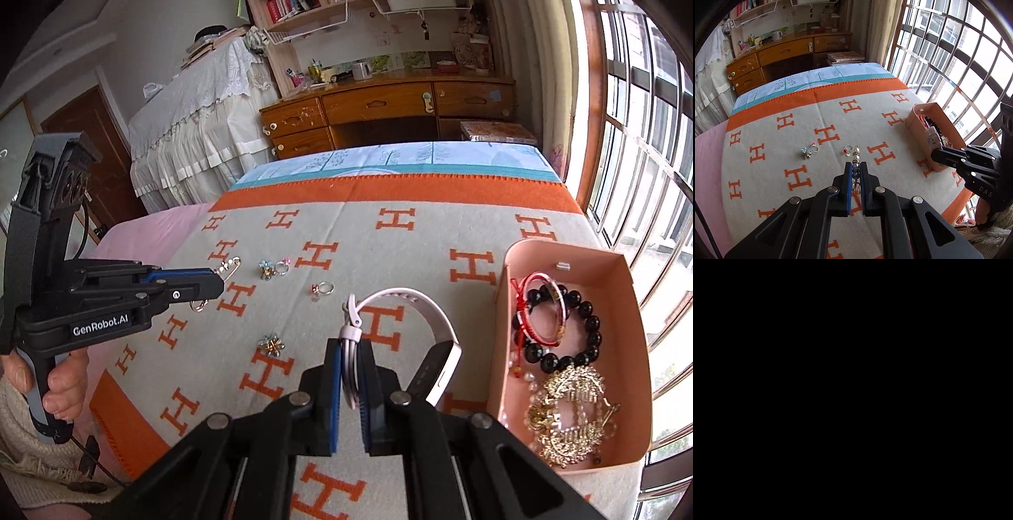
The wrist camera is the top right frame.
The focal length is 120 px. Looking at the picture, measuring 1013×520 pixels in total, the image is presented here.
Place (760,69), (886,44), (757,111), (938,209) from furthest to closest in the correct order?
(760,69) → (886,44) → (757,111) → (938,209)

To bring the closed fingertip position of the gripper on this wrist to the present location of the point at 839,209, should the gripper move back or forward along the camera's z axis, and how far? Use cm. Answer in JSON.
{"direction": "back", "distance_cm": 6.4}

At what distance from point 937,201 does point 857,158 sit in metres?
0.223

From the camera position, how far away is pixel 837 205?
0.070 meters

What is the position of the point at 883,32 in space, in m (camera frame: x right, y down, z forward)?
(0.181, -0.608, 0.521)

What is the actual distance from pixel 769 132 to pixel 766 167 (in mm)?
92

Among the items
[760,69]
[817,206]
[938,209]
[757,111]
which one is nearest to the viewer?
[817,206]

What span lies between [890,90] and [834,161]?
303 mm

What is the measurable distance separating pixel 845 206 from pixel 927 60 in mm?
884

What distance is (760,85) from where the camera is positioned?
826mm

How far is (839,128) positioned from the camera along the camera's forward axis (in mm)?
272

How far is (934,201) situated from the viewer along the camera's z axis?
190 mm

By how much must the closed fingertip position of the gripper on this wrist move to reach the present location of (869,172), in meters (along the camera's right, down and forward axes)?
(0.031, 0.035, 0.092)

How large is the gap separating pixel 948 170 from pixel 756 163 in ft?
1.505

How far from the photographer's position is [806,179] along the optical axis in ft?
0.663

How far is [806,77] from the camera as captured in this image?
0.393 metres

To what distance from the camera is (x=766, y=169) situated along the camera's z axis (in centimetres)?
19.8

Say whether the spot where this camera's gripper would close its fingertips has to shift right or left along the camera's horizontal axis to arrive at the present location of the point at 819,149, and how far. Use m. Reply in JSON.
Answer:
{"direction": "left", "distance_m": 0.067}

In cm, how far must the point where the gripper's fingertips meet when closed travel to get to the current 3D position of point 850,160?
10.3

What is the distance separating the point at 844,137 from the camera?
0.857ft

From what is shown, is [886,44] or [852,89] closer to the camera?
[852,89]

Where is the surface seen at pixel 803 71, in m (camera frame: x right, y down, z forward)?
(-0.477, -0.616, 1.001)

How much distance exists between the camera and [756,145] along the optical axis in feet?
0.735

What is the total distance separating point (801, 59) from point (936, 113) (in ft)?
3.617

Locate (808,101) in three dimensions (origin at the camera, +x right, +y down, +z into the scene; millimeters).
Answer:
(-125, -91, 314)

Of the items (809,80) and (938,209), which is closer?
(938,209)

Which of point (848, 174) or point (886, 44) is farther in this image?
point (886, 44)
